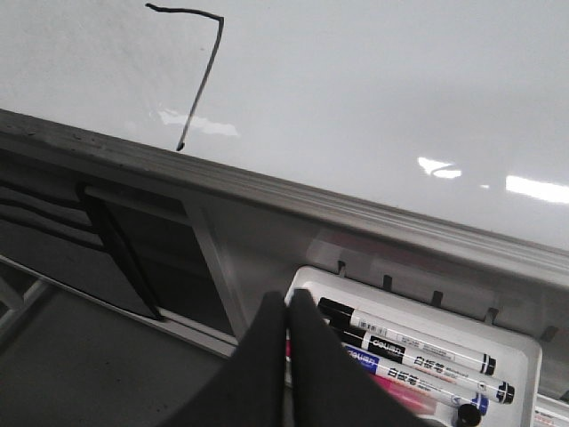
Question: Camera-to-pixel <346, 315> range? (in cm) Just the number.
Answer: 37.5

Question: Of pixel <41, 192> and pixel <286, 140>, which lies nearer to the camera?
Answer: pixel <286, 140>

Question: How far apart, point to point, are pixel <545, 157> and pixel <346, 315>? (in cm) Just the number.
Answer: 21.3

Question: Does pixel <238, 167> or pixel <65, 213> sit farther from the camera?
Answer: pixel <65, 213>

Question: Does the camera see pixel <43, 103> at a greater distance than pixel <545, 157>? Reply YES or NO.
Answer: YES

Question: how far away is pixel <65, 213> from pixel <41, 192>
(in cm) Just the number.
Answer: 3.5

